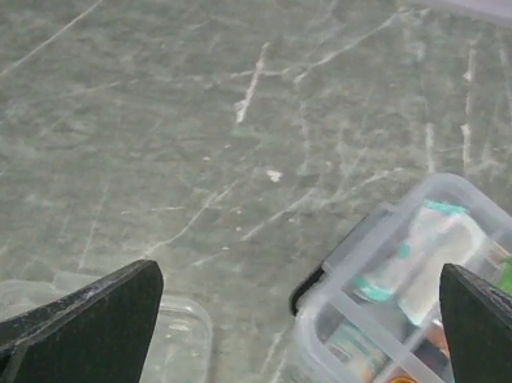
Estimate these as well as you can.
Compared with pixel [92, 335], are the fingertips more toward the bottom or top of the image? The fingertips are closer to the top edge than pixel [92, 335].
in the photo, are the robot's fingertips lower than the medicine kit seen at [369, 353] No.
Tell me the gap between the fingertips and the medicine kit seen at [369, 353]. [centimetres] I'd put it at 16.0cm.
